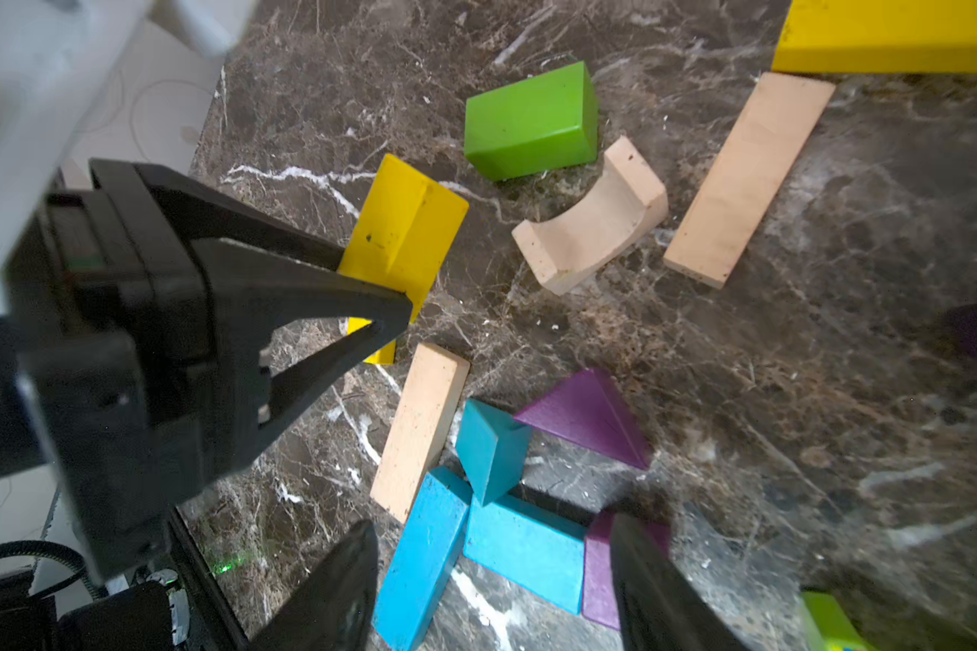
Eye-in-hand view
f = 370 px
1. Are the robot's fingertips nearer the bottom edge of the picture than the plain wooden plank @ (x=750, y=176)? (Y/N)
Y.
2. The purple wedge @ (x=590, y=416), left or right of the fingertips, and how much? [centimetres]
Estimate: 3.8 centimetres to the right.
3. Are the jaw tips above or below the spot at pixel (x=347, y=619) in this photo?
The jaw tips appear above the spot at pixel (x=347, y=619) in the photo.
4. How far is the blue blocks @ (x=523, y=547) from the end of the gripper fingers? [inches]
Close to 3.4 inches.
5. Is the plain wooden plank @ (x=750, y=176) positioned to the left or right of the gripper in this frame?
Right, that's it.
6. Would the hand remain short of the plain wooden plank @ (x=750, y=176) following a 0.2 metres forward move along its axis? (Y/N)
N
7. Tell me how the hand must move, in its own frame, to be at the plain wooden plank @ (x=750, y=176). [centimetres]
Shift 9.7 centimetres to the right, 7.3 centimetres up and 8.8 centimetres forward.
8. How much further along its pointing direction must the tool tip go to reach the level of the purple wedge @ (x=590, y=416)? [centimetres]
5.3 centimetres more.
